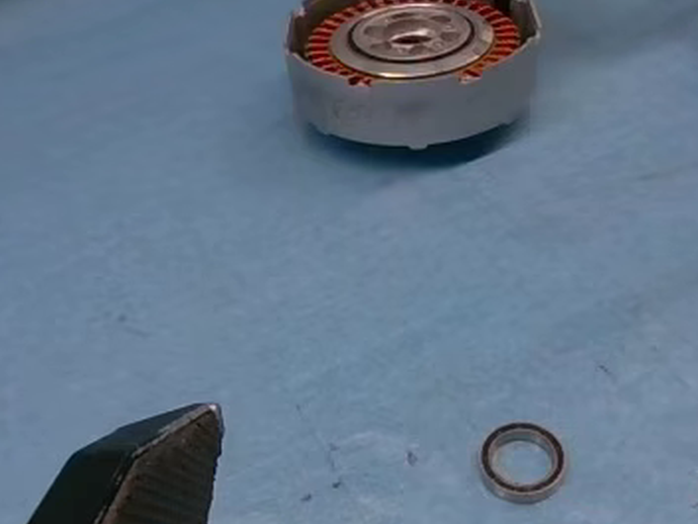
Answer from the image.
1. I'm trying to figure out how much farther back the housing located at (408, 56) is than the spot at (428, 400). Any idea in centimetres? Just the number.
7.1
2. Okay, how far behind the spot at (408, 228) does the spot at (554, 113) sit in centimetres? Just the number.
3.7
3. Find the distance between the spot at (119, 499) and the camera. (in centimetres) Just the number.
7.5
4. Is the spot at (552, 157) in excess of 60 centimeters from the lens?
No.
5. The spot at (495, 447) and the spot at (103, 489): which one is nearer to the camera?
spot at (103, 489)
6. How much distance lies between the housing located at (408, 56) and the spot at (103, 489), point to point in centimetres? Just the number.
21.0
7. Please estimate how far the spot at (552, 157) lies from the spot at (495, 447). (in centimetres) Just the number.
11.6
